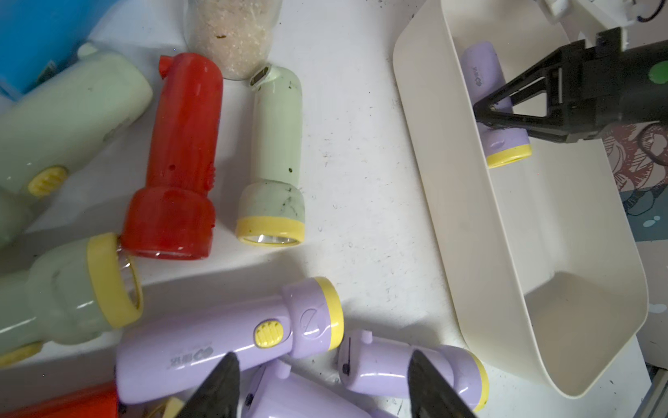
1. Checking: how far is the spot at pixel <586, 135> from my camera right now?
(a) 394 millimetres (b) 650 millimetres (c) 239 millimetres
(c) 239 millimetres
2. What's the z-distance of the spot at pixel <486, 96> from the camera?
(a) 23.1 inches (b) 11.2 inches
(b) 11.2 inches
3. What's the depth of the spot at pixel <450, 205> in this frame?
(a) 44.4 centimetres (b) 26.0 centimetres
(b) 26.0 centimetres
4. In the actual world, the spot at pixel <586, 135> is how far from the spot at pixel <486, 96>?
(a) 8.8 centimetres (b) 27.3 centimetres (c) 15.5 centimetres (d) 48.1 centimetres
(a) 8.8 centimetres
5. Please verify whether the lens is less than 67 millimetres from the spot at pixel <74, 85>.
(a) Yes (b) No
(b) No
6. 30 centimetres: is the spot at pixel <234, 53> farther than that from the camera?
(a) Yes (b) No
(b) No
